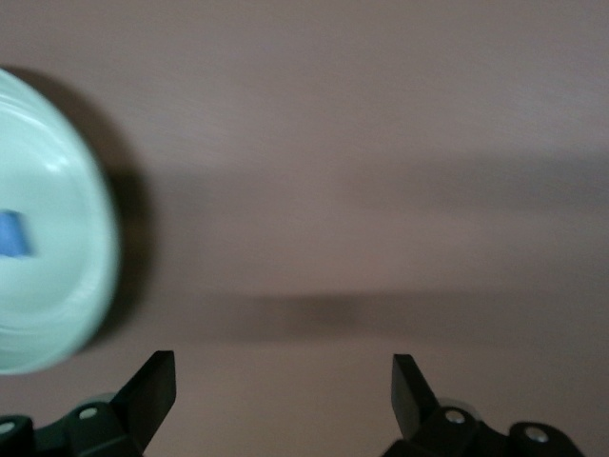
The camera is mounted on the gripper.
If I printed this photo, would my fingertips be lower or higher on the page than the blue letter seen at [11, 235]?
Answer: lower
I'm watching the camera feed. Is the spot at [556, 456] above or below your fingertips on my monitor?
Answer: below
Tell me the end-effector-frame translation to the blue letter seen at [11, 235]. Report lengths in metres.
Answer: left by 0.184 m / up by 0.053 m / forward by 0.080 m
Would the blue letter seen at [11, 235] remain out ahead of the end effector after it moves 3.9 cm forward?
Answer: yep
